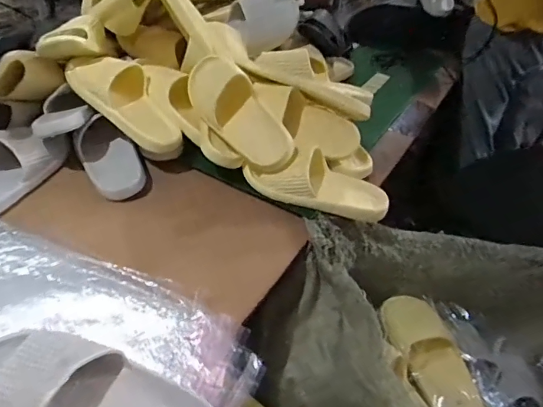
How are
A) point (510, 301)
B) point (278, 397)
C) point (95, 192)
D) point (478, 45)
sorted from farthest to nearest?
point (478, 45), point (510, 301), point (95, 192), point (278, 397)

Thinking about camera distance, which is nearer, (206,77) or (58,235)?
(58,235)

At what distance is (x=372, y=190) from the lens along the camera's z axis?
2.586ft

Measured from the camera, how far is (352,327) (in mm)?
735

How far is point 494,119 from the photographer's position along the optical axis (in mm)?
1468

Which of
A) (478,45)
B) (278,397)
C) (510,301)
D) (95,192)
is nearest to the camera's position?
(278,397)

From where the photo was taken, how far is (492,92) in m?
1.42

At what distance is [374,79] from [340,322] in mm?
811

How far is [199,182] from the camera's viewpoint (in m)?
0.80

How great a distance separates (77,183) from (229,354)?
0.45 meters

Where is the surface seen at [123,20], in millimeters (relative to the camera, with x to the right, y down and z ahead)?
(-305, -377, 909)

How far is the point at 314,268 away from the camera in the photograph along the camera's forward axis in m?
0.73

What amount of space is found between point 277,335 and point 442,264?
1.302 feet

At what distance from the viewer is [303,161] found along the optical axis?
0.76m

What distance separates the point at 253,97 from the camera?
0.77 metres

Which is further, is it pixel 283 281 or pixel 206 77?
pixel 206 77

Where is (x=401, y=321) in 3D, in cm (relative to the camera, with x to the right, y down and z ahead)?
(25.8, 23.6, 88.7)

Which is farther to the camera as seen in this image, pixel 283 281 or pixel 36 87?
pixel 36 87

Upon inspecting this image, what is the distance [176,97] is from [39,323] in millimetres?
484

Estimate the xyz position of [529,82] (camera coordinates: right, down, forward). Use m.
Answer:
(0.852, -0.399, 1.476)

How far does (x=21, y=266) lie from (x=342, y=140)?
0.58m

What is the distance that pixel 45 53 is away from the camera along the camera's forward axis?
0.81m

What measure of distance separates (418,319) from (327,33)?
0.69 meters
